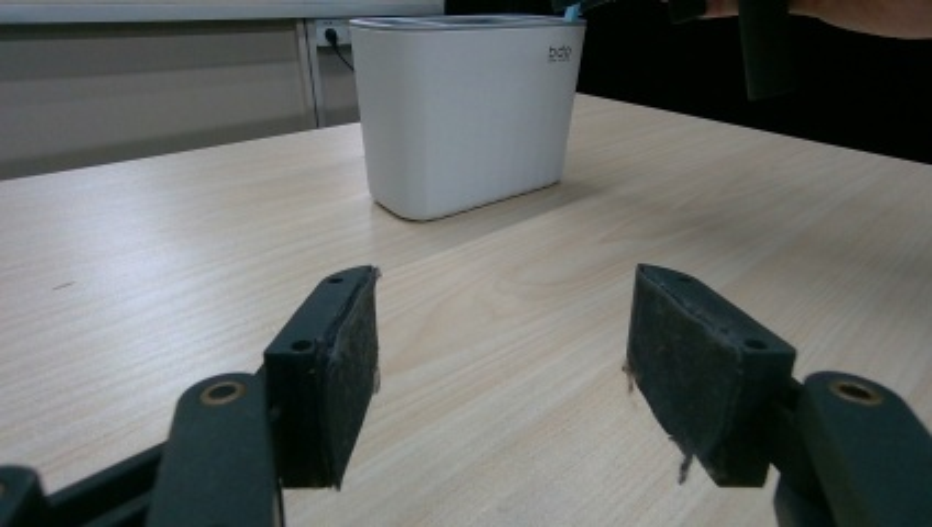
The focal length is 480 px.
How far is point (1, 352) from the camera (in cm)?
19.0
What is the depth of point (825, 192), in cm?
36.0
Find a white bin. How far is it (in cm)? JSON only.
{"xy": [464, 77], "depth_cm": 26.4}
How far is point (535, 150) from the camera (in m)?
0.326
